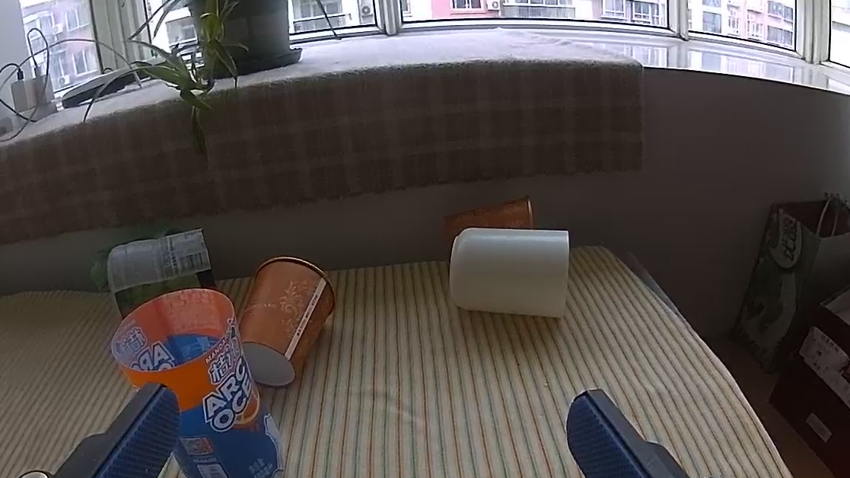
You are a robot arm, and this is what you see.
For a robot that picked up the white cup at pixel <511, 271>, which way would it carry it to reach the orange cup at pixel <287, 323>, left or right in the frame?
left

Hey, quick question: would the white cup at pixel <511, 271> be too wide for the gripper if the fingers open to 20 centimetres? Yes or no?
no

